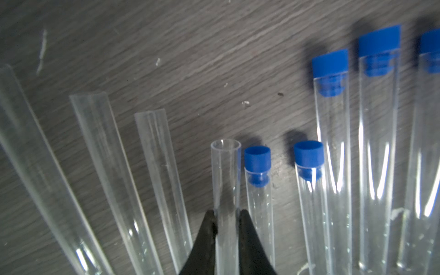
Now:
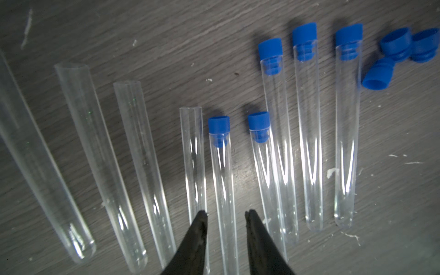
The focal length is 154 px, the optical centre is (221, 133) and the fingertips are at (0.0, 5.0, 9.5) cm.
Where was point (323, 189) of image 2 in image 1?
[385, 233]
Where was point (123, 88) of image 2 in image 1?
[145, 116]
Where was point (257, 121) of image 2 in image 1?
[307, 156]
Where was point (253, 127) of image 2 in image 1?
[301, 162]
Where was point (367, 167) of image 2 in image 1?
out of view
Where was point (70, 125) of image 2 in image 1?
[88, 157]
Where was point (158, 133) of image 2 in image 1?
[183, 165]
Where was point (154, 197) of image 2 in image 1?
[179, 234]
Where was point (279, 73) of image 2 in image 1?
[340, 94]
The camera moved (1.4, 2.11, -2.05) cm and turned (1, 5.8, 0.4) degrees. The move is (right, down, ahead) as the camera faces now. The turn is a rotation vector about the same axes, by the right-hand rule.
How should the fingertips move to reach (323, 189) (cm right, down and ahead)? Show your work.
Match in image 1: (385, 233)
Lens distortion: small
Without the rotation = (385, 233) rotated by (-1, -5.8, -0.4) degrees = (357, 226)
Shift in y = 226 - 189 = 37 px
Pixels from centre = 226 - 133 = 93 px
Depth = (focal length * move down - pixels from centre * move ahead) / shift = (154 * 2.11 - 93 * (-2.05)) / 37 = (324.94 - (-190.65)) / 37 = 515.59 / 37 = 13.9 cm
Right of the camera: about 9.2 cm
Down from the camera: about 4.7 cm
From the fingertips = (right, down, depth) - fingertips = (9.2, 4.7, 13.9) - (0.0, 5.0, 9.5) = (9.2, -0.3, 4.4) cm
Between the fingers? no
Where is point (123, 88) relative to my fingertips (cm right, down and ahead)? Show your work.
Match in image 1: (145, 116)
Lens distortion: small
Without the rotation = (145, 116) rotated by (-1, -5.8, -0.4) degrees = (125, 118)
Shift in y = 118 - 88 = 30 px
Pixels from centre = 118 - 133 = -15 px
Depth = (focal length * move down - pixels from centre * move ahead) / shift = (154 * 2.11 - (-15) * (-2.05)) / 30 = (324.94 - 30.75) / 30 = 294.19 / 30 = 9.8 cm
Right of the camera: about -6.3 cm
Down from the camera: about -2.7 cm
From the fingertips = (right, down, depth) - fingertips = (-6.3, -2.7, 9.8) - (0.0, 5.0, 9.5) = (-6.3, -7.7, 0.3) cm
Between the fingers? no
